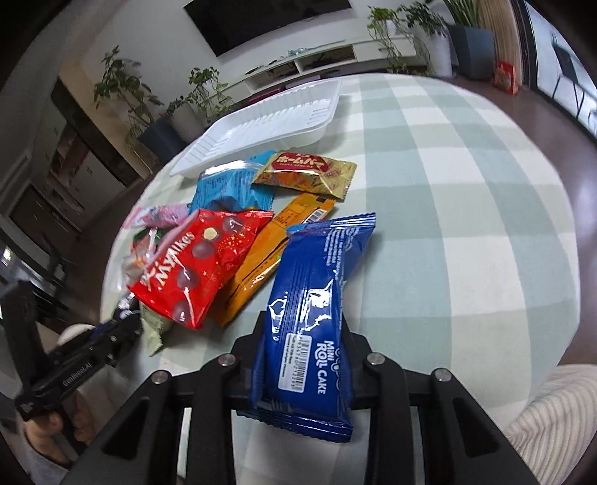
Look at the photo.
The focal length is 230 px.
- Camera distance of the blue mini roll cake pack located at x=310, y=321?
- The camera is 9.4 centimeters from the blue mini roll cake pack located at x=310, y=321.
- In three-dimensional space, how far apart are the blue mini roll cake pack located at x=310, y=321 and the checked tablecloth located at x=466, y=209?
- Estimated: 12.5 centimeters.
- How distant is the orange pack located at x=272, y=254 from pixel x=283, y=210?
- Approximately 4.2 centimeters.
